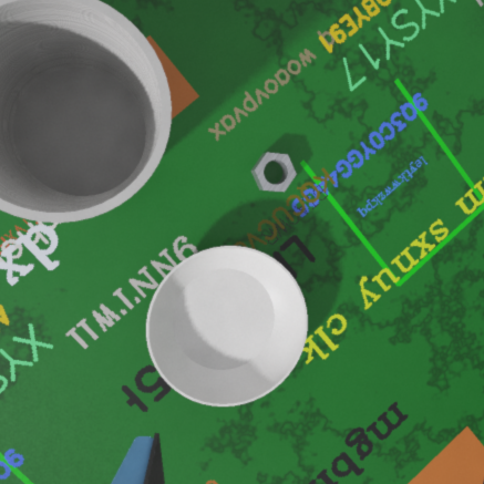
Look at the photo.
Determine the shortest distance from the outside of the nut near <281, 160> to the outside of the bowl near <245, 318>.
3.2 cm

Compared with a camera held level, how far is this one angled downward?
78 deg

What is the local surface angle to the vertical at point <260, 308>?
90 deg

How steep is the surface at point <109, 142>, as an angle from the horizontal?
0 deg

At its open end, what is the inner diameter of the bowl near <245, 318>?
7.8 cm

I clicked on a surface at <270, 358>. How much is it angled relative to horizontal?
41 deg

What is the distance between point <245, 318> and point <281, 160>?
8.5 cm

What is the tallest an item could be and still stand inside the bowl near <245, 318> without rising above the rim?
1.6 cm

